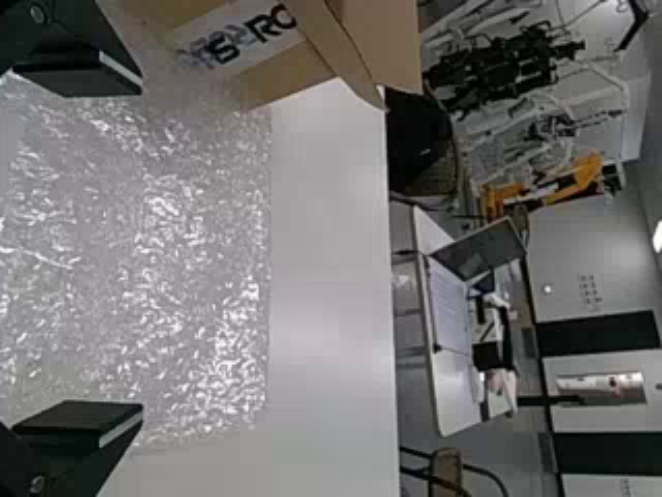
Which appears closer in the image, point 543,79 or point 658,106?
point 543,79

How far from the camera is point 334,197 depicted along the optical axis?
553 mm

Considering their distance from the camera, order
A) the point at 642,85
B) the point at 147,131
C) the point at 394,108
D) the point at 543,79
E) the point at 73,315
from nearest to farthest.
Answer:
the point at 73,315
the point at 147,131
the point at 394,108
the point at 543,79
the point at 642,85

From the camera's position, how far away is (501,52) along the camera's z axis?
2821 millimetres

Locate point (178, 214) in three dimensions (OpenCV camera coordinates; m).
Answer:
(-0.097, -0.022, 0.294)

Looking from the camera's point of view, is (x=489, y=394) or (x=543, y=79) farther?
(x=543, y=79)

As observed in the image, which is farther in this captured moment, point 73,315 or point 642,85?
point 642,85

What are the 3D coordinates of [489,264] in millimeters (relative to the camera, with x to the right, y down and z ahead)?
(492, 48, 1371)

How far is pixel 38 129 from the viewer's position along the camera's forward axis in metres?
0.23

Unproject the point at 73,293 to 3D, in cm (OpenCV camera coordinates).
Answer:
(-12.8, 2.2, 22.9)

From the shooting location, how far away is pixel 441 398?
1.09m

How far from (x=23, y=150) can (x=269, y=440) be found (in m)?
0.27

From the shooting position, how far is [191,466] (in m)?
0.29

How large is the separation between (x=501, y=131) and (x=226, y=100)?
5033 mm

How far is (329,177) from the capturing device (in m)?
0.55

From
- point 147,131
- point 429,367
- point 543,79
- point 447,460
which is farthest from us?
point 543,79

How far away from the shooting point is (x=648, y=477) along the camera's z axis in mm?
8045

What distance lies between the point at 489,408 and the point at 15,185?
157.3 cm

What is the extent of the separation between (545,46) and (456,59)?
0.55 m

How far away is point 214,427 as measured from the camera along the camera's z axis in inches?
11.07

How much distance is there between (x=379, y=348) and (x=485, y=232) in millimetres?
679

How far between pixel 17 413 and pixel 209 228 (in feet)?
0.49

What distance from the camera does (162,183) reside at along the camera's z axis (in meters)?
0.29
